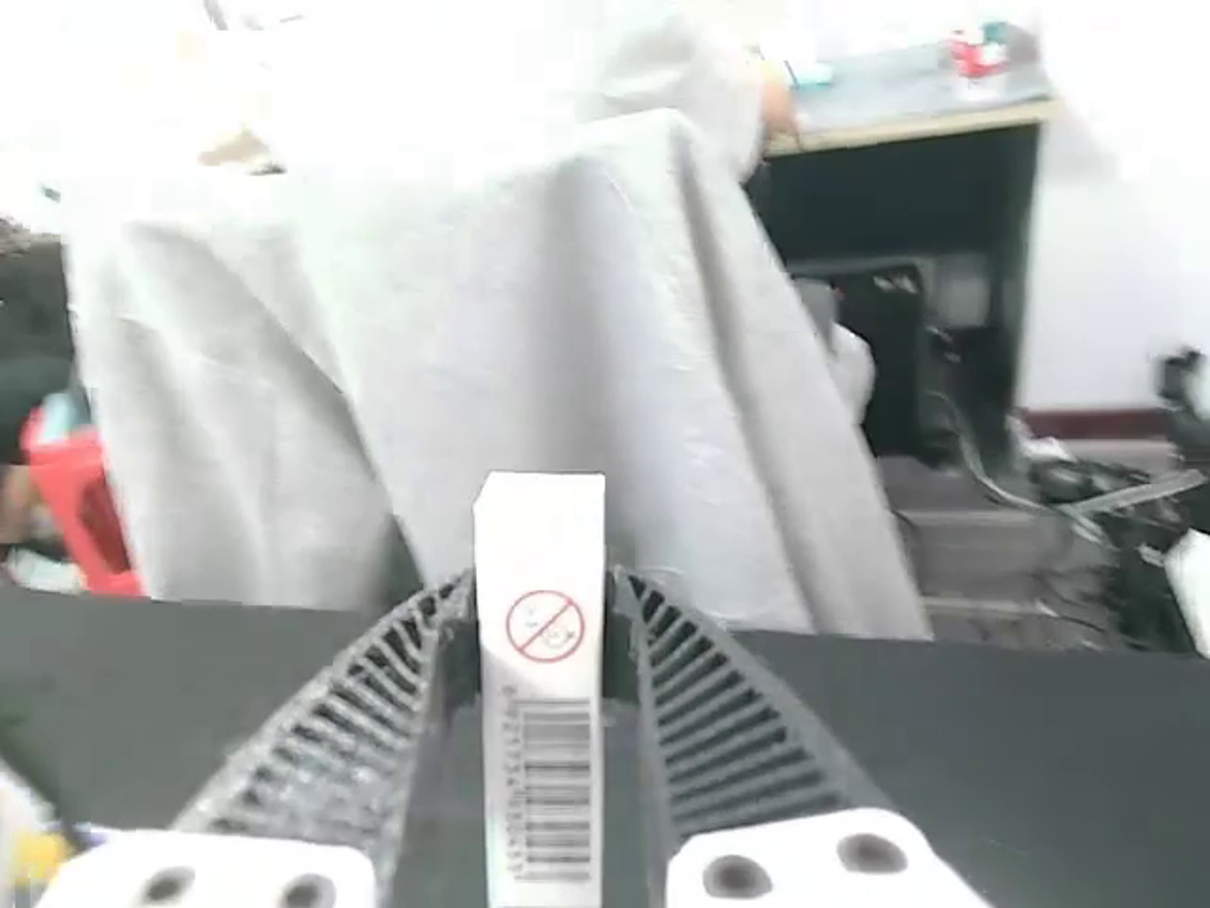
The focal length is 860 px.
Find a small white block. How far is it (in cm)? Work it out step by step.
Location: (543, 549)
Opposite edges: (483, 690), (602, 690)
Span in the image = 602 - 483 = 119 px
True span ~ 1.7 cm
Distance from the camera = focal length * true span / span in the image = 860 * 1.7 / 119 = 12.3 cm
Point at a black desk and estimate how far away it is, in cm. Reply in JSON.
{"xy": [1059, 759], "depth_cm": 35.0}
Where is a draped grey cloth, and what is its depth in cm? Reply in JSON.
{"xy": [475, 322], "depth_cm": 52.2}
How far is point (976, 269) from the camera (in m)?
1.40
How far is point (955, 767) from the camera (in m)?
0.36
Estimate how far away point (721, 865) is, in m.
0.07
